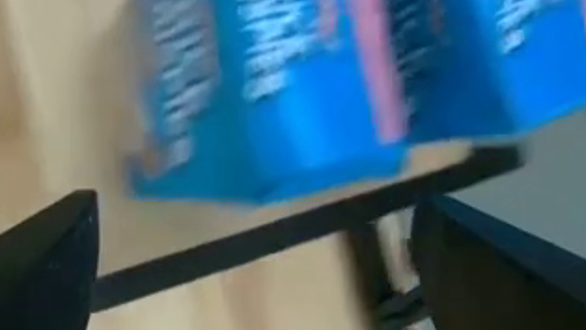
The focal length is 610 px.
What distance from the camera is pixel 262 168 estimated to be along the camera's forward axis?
128 millimetres

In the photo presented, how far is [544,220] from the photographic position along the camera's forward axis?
1621mm

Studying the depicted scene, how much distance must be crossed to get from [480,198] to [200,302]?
1.238 meters

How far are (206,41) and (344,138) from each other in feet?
0.134

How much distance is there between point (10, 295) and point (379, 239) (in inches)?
15.73

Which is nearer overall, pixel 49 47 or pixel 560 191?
pixel 49 47

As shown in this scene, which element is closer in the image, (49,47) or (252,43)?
(252,43)

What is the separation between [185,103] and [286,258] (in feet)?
0.930

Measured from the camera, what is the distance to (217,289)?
0.407 meters

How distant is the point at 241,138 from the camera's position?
0.132 metres

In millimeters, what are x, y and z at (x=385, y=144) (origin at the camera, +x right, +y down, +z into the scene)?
(20, -5, 137)

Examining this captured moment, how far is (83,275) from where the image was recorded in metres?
0.092

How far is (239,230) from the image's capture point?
0.260m

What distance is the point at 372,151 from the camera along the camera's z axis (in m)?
0.136

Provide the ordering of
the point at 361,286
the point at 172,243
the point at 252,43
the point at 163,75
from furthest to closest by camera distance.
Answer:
the point at 361,286, the point at 172,243, the point at 163,75, the point at 252,43

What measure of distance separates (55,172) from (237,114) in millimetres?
264

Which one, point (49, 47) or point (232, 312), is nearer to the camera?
point (49, 47)

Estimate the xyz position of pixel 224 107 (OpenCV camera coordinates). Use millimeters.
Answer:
(-16, -13, 138)

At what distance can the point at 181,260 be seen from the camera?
0.814 feet

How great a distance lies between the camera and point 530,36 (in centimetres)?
16.1

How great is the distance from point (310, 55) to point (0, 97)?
0.282 m

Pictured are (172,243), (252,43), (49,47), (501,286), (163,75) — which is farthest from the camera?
(49,47)

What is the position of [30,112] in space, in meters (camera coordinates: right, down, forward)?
(-0.163, -0.032, 0.354)
